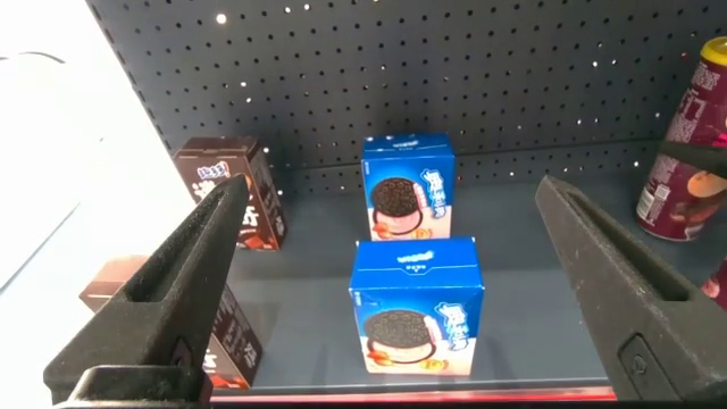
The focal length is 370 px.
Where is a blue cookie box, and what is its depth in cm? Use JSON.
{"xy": [417, 276], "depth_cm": 26.4}
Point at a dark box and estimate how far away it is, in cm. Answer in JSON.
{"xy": [212, 158], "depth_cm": 42.5}
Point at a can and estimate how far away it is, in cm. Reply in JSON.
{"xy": [685, 192], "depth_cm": 40.7}
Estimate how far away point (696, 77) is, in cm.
36.2
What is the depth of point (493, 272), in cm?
43.5
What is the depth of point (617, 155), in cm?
52.7
